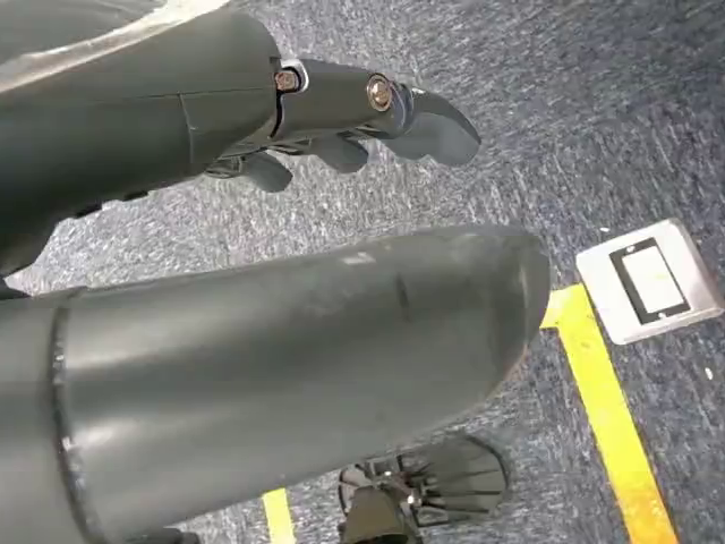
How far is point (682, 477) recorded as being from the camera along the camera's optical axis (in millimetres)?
555

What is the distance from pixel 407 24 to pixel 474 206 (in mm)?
329

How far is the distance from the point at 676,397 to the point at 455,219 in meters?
0.343

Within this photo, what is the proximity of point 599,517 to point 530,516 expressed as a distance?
78 mm

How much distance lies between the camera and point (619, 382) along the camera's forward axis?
23.27 inches

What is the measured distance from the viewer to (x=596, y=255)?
0.618 metres

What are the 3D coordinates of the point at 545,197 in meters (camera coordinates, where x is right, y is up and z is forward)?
(0.242, 0.098, 0.654)

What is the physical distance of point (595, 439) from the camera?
0.594 m

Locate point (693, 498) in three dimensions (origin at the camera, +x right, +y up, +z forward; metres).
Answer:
(0.367, -0.251, 0.549)

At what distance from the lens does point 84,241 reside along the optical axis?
1.039m

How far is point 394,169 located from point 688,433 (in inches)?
19.89

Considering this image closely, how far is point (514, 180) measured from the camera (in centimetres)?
67.5

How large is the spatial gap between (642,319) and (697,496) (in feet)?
0.659

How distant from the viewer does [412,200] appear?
73.5 cm

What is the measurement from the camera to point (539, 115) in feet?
2.206

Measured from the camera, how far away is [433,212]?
0.718m

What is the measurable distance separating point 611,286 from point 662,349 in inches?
3.56

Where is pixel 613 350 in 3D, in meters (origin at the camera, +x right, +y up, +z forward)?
(0.303, -0.095, 0.598)
